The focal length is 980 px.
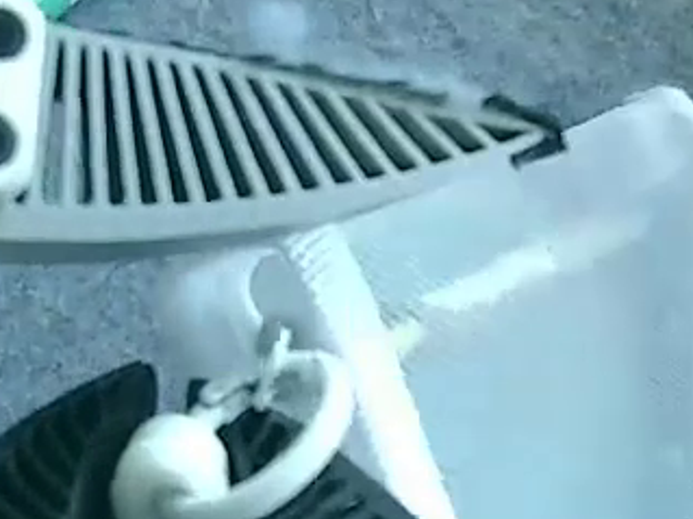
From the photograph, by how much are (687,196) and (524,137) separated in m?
0.199

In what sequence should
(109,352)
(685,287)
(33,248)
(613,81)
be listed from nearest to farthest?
(33,248) < (109,352) < (685,287) < (613,81)

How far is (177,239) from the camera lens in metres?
0.101

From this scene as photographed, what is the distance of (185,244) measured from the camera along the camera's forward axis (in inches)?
4.10

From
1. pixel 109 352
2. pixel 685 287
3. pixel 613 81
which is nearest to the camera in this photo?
pixel 109 352

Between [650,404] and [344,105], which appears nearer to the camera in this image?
[344,105]

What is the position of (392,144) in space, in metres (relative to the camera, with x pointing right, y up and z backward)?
(0.005, 0.013, -0.111)

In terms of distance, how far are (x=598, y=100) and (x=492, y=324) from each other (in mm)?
87

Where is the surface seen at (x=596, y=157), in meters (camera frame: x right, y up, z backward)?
(0.075, 0.031, -0.305)

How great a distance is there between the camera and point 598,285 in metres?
0.292

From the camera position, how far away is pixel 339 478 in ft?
0.351

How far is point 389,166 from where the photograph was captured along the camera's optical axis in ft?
0.359

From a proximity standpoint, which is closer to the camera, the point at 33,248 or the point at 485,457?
the point at 33,248

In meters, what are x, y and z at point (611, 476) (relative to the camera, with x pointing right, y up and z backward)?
(0.069, -0.057, -0.274)

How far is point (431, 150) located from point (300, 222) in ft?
0.066

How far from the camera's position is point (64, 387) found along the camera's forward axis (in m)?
0.256

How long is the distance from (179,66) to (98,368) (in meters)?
0.171

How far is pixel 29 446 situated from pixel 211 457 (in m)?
0.021

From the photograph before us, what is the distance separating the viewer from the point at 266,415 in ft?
0.379

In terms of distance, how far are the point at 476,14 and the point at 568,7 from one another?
0.104 ft

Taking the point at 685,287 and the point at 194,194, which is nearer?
the point at 194,194

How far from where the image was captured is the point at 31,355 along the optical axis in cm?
25.8

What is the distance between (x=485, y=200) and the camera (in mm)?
294
